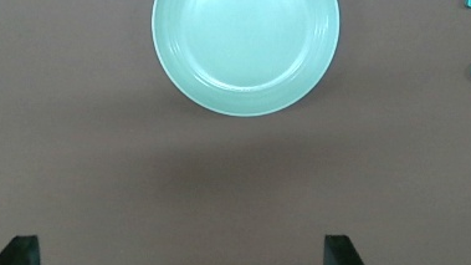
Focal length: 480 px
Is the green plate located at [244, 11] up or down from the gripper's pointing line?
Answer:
up
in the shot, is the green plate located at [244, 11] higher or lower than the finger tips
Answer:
higher
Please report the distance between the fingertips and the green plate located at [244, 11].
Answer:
~37.9 cm
